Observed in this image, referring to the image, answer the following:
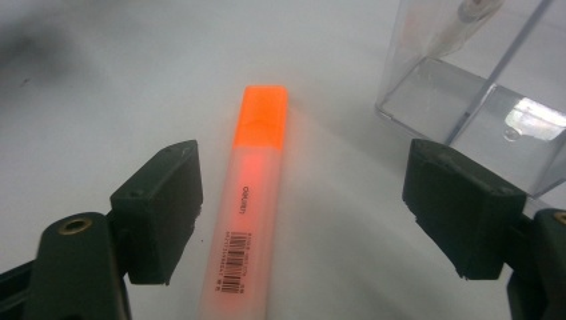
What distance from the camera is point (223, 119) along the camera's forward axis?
6.62 inches

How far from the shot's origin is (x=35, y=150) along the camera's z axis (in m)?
0.17

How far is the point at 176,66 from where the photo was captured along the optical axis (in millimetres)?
196

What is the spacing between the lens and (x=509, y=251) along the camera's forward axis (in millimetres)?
70

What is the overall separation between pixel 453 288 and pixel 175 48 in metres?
0.21

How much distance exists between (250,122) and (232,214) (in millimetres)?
48

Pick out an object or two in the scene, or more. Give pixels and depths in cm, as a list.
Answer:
- orange highlighter [251, 207]: 12.3 cm

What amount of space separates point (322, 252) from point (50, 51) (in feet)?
0.81

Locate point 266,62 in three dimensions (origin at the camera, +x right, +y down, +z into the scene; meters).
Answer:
(-0.011, -0.064, 0.190)

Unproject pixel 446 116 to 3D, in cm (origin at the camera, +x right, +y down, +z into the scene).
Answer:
(8.6, -2.3, 15.1)

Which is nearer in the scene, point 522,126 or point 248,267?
point 248,267

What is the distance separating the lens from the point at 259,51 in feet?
0.64

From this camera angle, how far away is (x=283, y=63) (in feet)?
0.61

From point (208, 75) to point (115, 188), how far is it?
89 mm

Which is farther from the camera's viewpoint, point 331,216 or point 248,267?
point 331,216

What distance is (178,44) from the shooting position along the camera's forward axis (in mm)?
207

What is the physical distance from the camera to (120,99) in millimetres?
184

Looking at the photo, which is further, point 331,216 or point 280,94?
point 280,94
